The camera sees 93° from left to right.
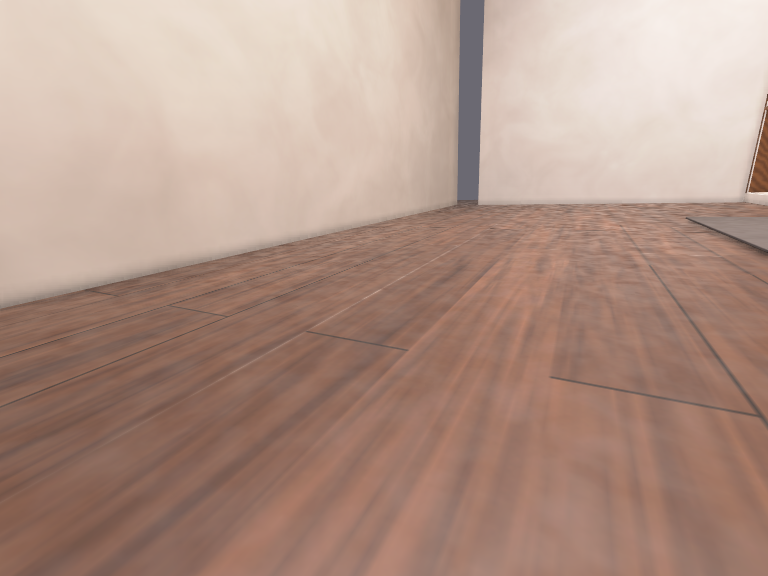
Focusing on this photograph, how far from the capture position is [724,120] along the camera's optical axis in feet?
7.297

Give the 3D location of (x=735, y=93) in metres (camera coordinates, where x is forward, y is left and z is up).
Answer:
(2.173, -2.092, 1.158)

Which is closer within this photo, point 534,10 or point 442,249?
point 442,249

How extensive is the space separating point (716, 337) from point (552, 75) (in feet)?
8.979

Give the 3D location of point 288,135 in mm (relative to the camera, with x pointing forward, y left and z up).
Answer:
(1310, 343, 547)

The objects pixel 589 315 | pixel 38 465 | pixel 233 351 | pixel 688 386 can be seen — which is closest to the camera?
pixel 38 465

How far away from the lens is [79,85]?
0.763m

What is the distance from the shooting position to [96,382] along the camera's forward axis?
0.402 meters

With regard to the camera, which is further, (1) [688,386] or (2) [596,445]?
(1) [688,386]

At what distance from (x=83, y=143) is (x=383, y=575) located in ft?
3.223

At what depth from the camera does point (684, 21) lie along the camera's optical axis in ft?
7.195

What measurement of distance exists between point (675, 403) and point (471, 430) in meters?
0.190

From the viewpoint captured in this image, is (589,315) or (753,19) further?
(753,19)

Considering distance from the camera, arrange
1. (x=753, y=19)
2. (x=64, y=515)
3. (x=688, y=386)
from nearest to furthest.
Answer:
(x=64, y=515)
(x=688, y=386)
(x=753, y=19)

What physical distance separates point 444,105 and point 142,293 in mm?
2533

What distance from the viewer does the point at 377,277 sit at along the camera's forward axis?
806mm

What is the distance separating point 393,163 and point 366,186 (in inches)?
13.17

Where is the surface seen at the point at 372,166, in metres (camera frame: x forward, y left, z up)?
(1.849, 0.058, 0.616)

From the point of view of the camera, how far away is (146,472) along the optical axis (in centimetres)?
27.0

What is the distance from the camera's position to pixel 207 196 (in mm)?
1048

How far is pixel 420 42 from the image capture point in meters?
2.214

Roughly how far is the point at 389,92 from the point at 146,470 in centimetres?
204.3

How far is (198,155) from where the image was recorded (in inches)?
39.85
